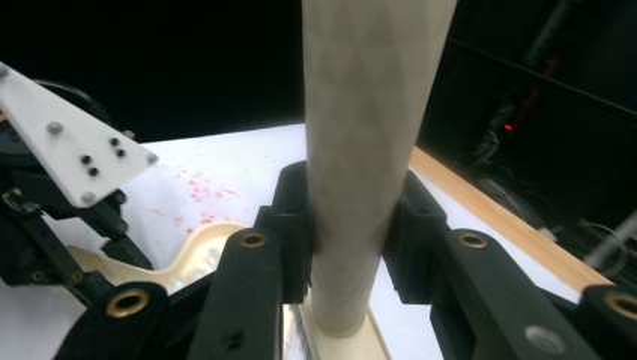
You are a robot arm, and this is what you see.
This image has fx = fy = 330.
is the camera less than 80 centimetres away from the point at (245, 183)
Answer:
Yes.
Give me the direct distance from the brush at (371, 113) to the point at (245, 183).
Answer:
Roughly 34.5 centimetres.
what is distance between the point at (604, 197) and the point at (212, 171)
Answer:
My estimate is 161.5 centimetres.
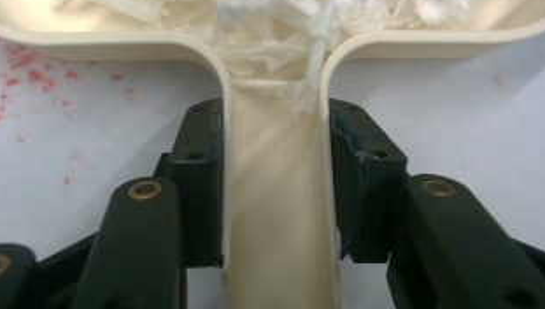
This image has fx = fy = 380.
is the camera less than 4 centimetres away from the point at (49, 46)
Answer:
No.
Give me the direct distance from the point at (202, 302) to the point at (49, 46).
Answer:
Roughly 7.5 centimetres.
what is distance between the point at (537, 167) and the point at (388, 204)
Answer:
My estimate is 7.6 centimetres.
